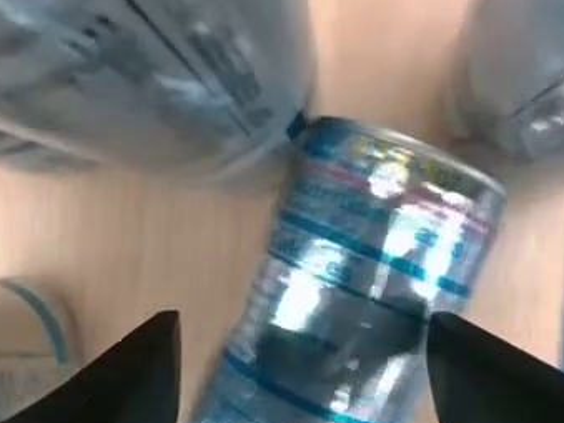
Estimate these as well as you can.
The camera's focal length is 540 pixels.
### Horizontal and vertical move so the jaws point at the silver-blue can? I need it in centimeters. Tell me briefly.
Move 0.9 cm to the right and 0.6 cm up to align with the silver-blue can.

